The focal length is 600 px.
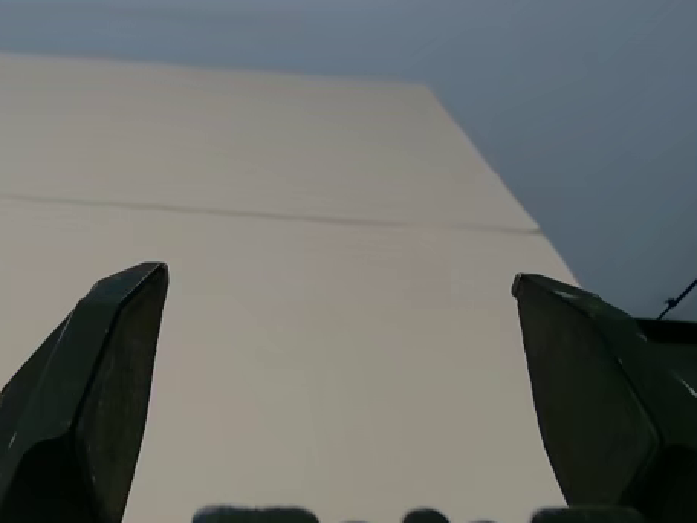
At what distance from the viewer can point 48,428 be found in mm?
68

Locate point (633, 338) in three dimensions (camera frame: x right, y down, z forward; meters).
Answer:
(0.043, 0.012, 0.094)

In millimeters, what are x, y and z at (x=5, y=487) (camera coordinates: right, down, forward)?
(-37, 24, 62)

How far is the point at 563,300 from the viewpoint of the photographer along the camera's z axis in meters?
0.105

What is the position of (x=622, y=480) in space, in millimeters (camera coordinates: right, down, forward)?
(37, 30, 85)

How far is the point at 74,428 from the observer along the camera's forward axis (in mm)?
70

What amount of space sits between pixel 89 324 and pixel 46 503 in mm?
26

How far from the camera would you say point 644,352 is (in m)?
0.092

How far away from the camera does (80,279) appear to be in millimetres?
374

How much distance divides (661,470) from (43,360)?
0.083 meters

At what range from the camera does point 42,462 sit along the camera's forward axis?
0.222 feet

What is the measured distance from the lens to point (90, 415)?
2.97 inches

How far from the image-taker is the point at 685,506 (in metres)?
0.080

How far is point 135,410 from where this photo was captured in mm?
96

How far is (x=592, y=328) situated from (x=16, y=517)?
0.083m

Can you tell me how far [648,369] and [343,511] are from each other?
0.578 ft
